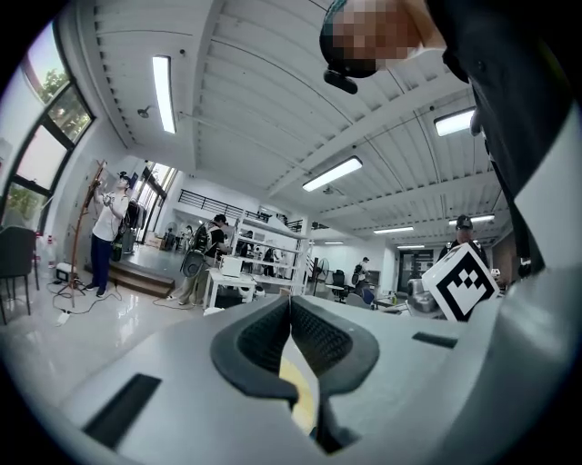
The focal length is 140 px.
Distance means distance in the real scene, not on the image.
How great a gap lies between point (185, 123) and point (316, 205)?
3.682m

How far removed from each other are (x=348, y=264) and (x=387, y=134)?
4314mm

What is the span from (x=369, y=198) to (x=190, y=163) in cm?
433.2

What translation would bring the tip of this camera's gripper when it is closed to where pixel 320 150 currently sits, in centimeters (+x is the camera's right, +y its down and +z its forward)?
(48.1, -127.4, 178.7)

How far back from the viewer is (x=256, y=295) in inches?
108.30

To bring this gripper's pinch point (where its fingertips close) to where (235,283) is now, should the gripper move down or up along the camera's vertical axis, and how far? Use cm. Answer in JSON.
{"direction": "down", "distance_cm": 65.8}

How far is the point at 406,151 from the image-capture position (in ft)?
4.911

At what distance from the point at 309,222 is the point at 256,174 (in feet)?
7.072

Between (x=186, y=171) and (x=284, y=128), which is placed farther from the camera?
(x=186, y=171)

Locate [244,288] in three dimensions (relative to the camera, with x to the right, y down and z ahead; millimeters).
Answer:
(-990, 1311, 2845)

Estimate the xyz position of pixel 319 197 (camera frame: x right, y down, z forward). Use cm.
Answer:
(82.1, -85.7, 351.6)

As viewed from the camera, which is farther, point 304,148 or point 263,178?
point 263,178

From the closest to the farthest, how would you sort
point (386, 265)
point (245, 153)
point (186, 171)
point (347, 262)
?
point (245, 153) → point (186, 171) → point (386, 265) → point (347, 262)

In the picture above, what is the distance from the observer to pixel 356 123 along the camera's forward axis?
133.6 cm

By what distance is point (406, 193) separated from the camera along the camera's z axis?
92.15 inches

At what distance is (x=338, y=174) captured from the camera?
192.1 cm

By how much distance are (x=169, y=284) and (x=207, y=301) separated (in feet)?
2.804

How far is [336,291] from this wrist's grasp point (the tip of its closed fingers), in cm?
439.2

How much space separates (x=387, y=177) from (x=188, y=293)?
4211 mm

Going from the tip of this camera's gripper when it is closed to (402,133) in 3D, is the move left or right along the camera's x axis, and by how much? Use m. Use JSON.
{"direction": "right", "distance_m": 1.495}

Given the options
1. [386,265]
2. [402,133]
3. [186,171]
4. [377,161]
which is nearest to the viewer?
[402,133]

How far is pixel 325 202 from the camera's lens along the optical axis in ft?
12.366

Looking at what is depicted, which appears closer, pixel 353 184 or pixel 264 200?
pixel 353 184

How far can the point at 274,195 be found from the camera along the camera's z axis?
12.237 ft

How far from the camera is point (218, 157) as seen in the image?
249.3 cm

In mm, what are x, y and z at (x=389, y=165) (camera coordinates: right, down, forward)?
(1692, -1077, 1867)

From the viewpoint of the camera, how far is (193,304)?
6.443ft
